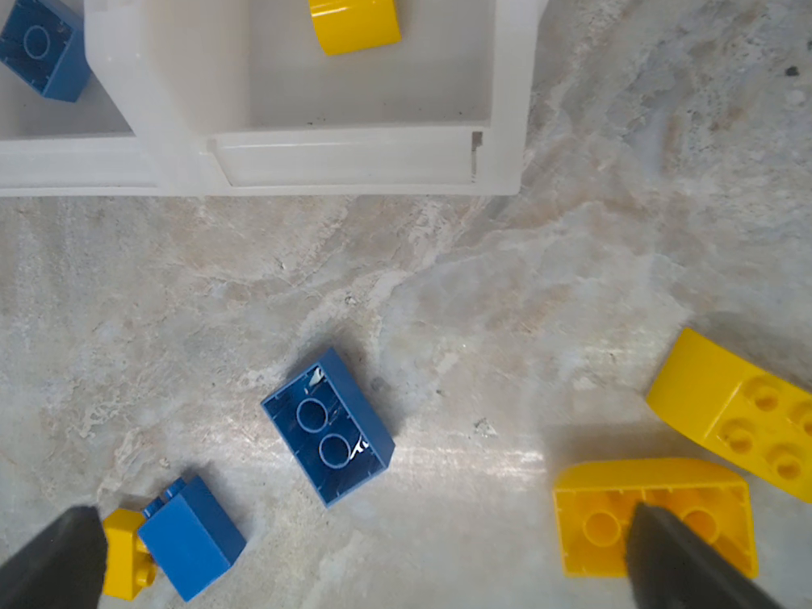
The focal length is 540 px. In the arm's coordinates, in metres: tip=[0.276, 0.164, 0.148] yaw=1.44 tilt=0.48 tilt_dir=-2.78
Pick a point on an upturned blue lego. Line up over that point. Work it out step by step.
Upturned blue lego: at (329, 426)
Where the gripper would land: (441, 341)
Error right in the picture ≈ -0.043 m
Error up in the picture ≈ -0.030 m
Picture right, in the arm's axes = (cos(yaw), sin(yaw)) = (cos(1.44), sin(1.44)) = (0.130, 0.991)
Picture up, in the arm's axes = (-sin(yaw), cos(yaw)) = (-0.991, 0.130)
Move = error right × picture right + error up × picture up = -0.043 × (0.130, 0.991) + (-0.030) × (-0.991, 0.130) = (0.024, -0.047) m
Target = tip + move = (0.276, 0.164) + (0.024, -0.047) = (0.300, 0.117) m
Distance to move = √(0.024² + (-0.047)²) = 0.053 m
Lined up before moving (within 0.02 m)? 0.053 ≥ 0.02, so no
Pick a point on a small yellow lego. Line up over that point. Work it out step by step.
Small yellow lego: at (126, 553)
Where the gripper would land: (441, 341)
Error right in the picture ≈ -0.143 m
Error up in the picture ≈ -0.097 m
Picture right, in the arm's axes = (cos(yaw), sin(yaw)) = (cos(1.44), sin(1.44)) = (0.130, 0.991)
Picture up, in the arm's axes = (-sin(yaw), cos(yaw)) = (-0.991, 0.130)
Move = error right × picture right + error up × picture up = -0.143 × (0.130, 0.991) + (-0.097) × (-0.991, 0.130) = (0.078, -0.154) m
Target = tip + move = (0.276, 0.164) + (0.078, -0.154) = (0.354, 0.010) m
Distance to move = √(0.078² + (-0.154)²) = 0.173 m
Lined up before moving (within 0.02 m)? 0.173 ≥ 0.02, so no
